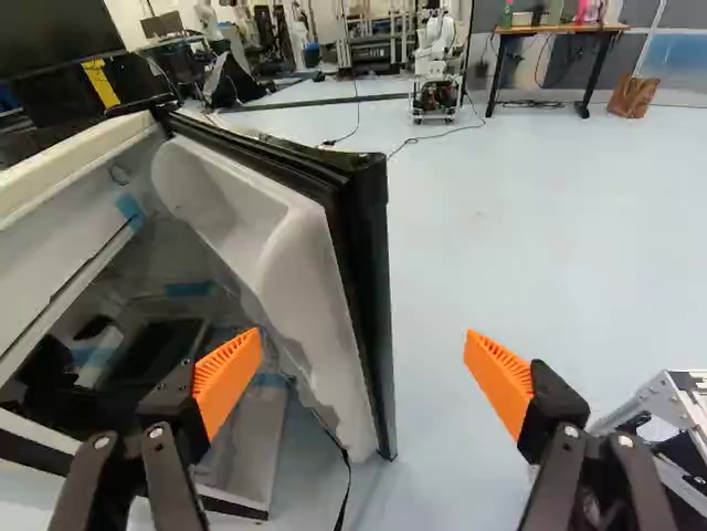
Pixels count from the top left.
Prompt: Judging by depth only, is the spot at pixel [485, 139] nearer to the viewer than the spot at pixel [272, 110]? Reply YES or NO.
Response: YES

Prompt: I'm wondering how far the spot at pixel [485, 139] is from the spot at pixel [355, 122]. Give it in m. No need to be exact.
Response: 1.5m

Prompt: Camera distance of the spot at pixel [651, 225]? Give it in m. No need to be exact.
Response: 1.3m

